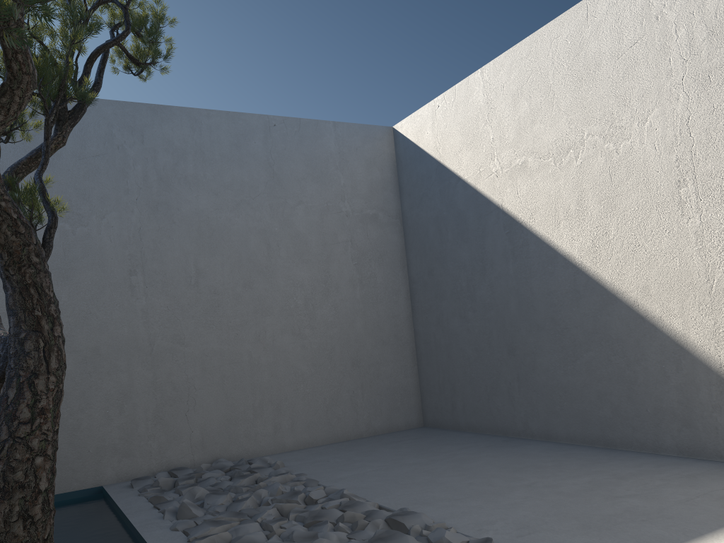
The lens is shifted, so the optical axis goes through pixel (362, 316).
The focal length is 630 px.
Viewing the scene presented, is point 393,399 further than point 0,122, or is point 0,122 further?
point 393,399

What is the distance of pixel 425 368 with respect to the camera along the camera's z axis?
18.2 ft

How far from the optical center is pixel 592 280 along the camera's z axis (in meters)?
3.90

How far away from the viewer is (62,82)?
6.36 ft

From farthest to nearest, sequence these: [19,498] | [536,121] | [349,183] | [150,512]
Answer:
[349,183]
[536,121]
[150,512]
[19,498]

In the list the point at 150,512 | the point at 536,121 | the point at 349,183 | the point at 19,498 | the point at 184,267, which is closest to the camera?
the point at 19,498

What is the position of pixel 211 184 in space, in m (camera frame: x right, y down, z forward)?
(-1.18, -1.03, 4.88)

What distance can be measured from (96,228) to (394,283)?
2.49 metres

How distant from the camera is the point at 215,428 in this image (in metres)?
4.73

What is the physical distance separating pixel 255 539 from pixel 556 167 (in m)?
2.96

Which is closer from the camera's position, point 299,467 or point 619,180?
point 619,180

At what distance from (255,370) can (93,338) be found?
1207 mm

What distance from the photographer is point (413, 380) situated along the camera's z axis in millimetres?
5631

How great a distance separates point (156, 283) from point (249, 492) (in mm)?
1824

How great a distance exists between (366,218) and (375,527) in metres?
3.37

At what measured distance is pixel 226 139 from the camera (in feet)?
16.3

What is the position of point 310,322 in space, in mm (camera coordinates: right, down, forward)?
(-431, 49, 5185)

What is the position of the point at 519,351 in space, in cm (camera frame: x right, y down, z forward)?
(113, 25, 451)

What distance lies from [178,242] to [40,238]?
93 cm

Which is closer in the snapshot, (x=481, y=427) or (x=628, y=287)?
(x=628, y=287)

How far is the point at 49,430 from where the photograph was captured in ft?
5.06

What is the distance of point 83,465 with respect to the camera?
4278 mm

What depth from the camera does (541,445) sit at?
13.7ft
